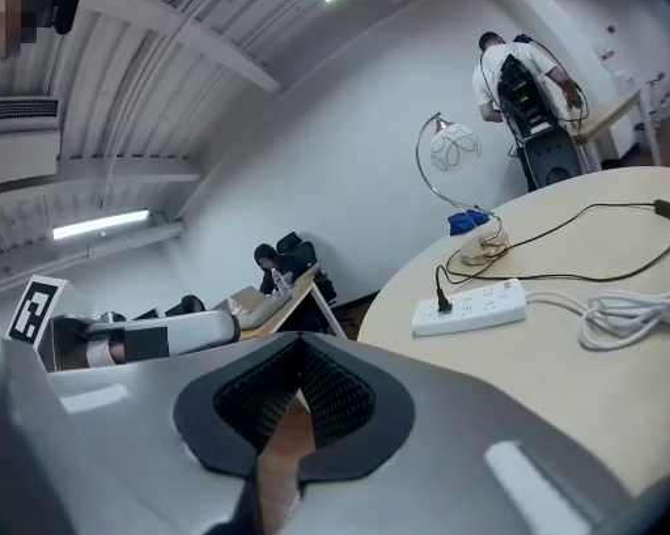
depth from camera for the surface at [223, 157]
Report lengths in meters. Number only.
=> 1.91
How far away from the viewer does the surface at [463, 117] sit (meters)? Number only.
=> 1.26
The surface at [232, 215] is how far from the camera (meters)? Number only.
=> 2.20
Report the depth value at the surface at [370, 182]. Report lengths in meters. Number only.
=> 1.71
